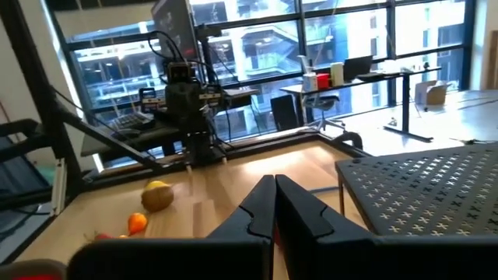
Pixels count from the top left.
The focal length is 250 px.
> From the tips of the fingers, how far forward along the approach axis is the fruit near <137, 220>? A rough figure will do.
29 centimeters.
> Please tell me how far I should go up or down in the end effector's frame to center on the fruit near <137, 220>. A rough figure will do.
Down: 25 centimeters.
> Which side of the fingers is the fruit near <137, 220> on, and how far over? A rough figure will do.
Left: 23 centimeters.
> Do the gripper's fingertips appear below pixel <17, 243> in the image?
No.
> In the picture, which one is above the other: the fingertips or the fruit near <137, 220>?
The fingertips.
